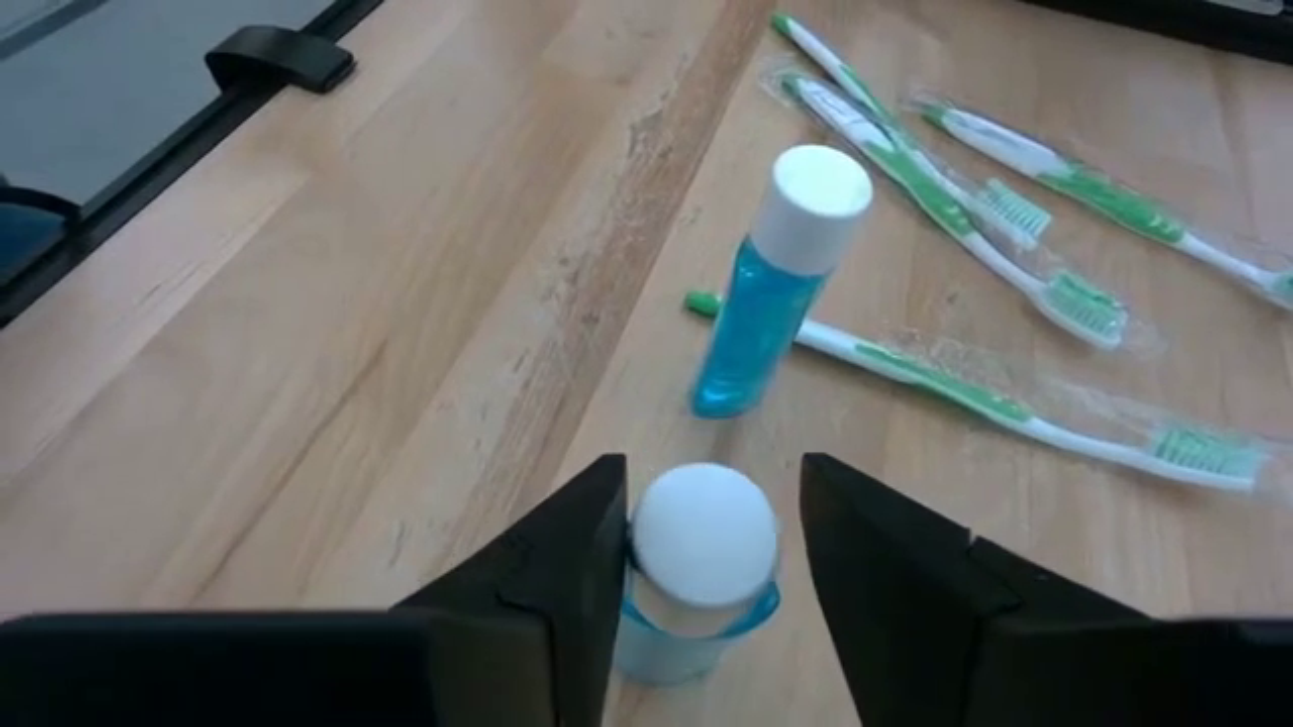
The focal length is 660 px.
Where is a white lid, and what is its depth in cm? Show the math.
Position in the image: (702, 513)
Endpoints: (633, 535), (776, 535)
Size in pixels = 776 − 633 = 143 px
Actual size ≈ 2.1 cm
Depth = focal length × actual size / size in pixels = 660 × 2.1 / 143 = 9.7 cm
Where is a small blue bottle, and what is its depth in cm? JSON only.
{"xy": [815, 204], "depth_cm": 13.9}
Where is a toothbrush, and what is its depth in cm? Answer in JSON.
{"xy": [1186, 455], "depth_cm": 20.1}
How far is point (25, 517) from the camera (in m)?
0.17
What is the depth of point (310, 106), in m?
0.27
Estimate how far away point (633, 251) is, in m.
0.24
